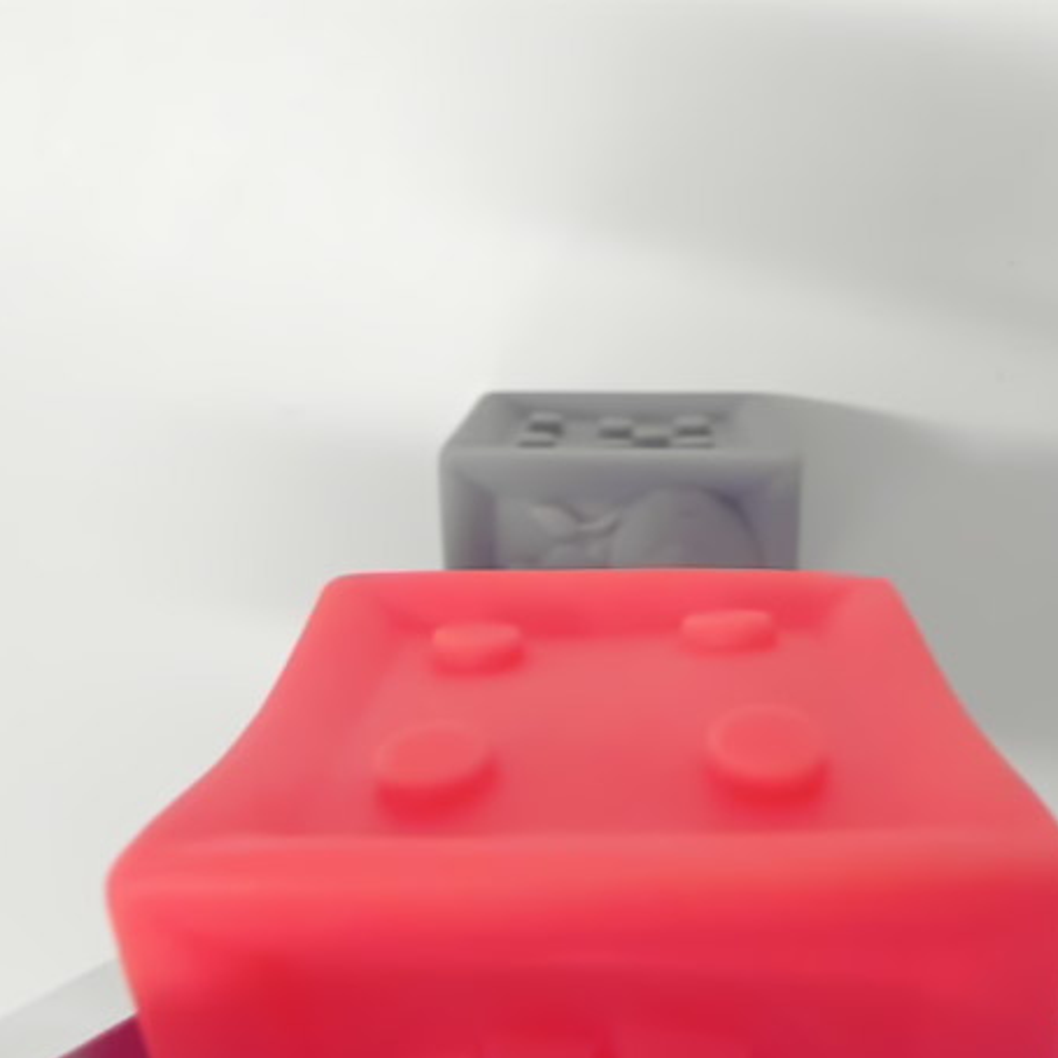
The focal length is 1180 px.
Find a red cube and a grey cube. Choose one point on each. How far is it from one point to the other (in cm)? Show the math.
Red cube: pixel (546, 898), depth ~ 6.7 cm
Grey cube: pixel (558, 478), depth ~ 17.1 cm
Difference in the image plane ~ 3.2 cm
Depth difference = 17.1 - 6.7 = 10.4 cm
Total distance = sqrt(difference in the image plane**2 + depth difference**2) = sqrt(3.2**2 + 10.4**2) = 10.9 cm
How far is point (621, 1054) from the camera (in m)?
0.07
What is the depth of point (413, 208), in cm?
21.0
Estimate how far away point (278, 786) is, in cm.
7.6
